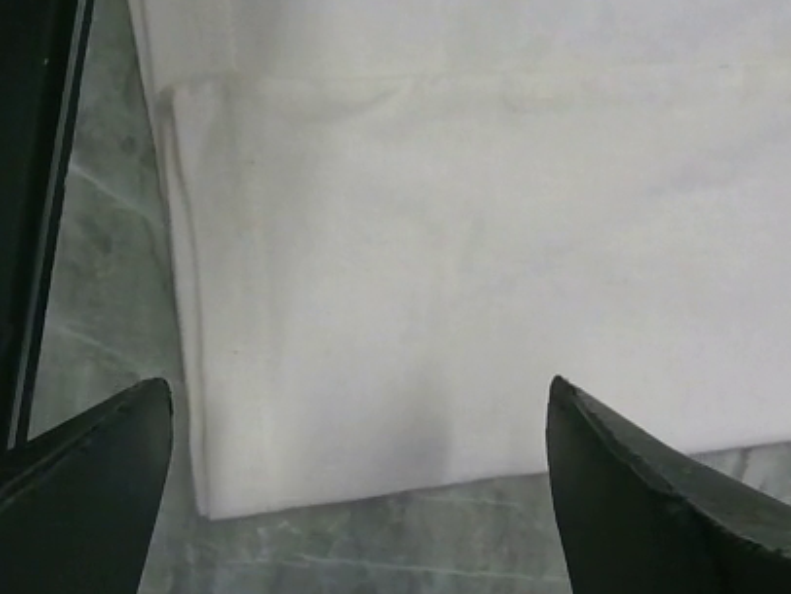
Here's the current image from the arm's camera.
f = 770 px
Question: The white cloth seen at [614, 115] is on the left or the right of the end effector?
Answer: Right

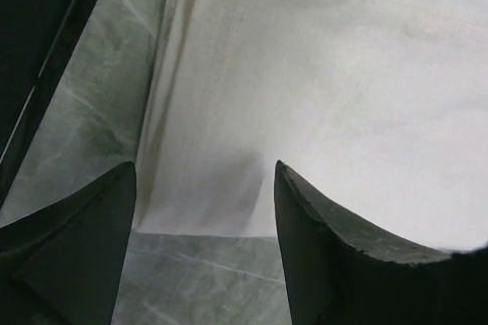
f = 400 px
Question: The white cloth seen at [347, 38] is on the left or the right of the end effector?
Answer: Right

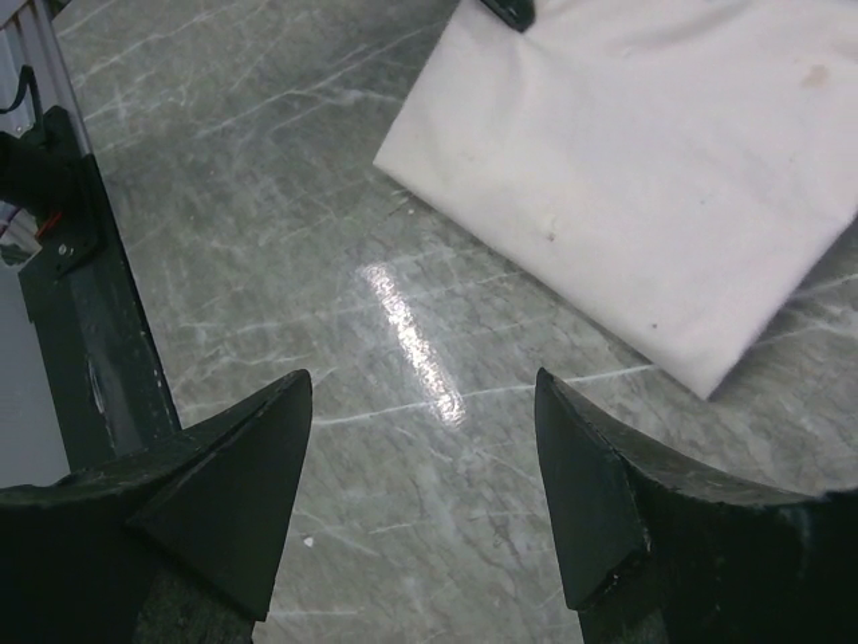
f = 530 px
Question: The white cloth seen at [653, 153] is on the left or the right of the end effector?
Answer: Right

